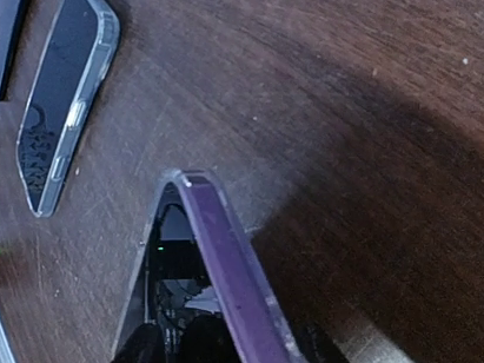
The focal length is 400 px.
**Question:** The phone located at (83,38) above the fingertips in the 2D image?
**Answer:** yes

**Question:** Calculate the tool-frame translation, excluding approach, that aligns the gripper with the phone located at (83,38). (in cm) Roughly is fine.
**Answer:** left by 8cm; up by 5cm

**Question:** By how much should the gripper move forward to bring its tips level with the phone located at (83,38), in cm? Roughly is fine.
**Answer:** approx. 15cm

